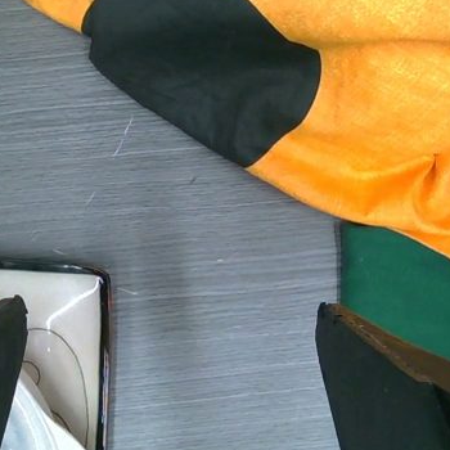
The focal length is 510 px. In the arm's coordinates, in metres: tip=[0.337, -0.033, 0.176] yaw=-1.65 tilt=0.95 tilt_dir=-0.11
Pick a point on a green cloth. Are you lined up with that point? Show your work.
Green cloth: at (405, 288)
Spot straight below the gripper: (162, 302)
Error right in the picture: about 0.144 m
Error up in the picture: about 0.009 m
Picture right, in the arm's axes = (cos(yaw), sin(yaw)) = (cos(-1.65), sin(-1.65)) = (-0.079, -0.997)
Picture up, in the arm's axes = (-sin(yaw), cos(yaw)) = (0.997, -0.079)
Move = error right * picture right + error up * picture up = 0.144 * (-0.079, -0.997) + 0.009 * (0.997, -0.079) = (-0.002, -0.144) m
New position = tip + move = (0.337, -0.033) + (-0.002, -0.144) = (0.335, -0.177) m
Distance to move = sqrt((-0.002)^2 + (-0.144)^2) = 0.144 m
Lined up (within 0.02 m)? 0.144 >= 0.02, so no
